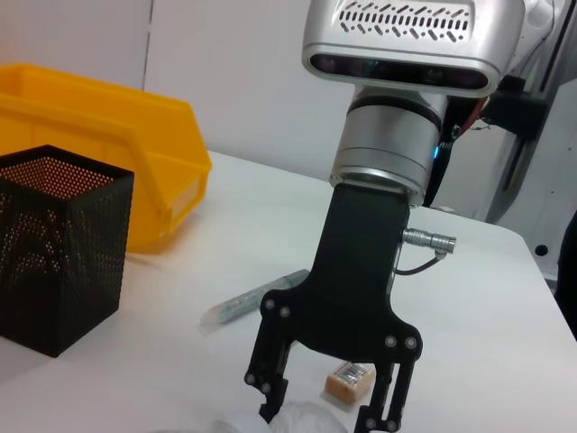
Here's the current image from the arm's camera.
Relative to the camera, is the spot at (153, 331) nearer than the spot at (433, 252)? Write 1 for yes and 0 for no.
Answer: 1
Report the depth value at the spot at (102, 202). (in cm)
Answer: 34
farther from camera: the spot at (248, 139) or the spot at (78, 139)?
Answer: spot at (248, 139)
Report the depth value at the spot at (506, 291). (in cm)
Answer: 59
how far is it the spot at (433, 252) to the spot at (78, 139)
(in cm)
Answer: 41
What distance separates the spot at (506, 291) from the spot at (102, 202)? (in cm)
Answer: 44
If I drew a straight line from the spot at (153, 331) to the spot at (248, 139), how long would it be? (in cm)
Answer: 51
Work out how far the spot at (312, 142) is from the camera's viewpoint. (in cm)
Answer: 85
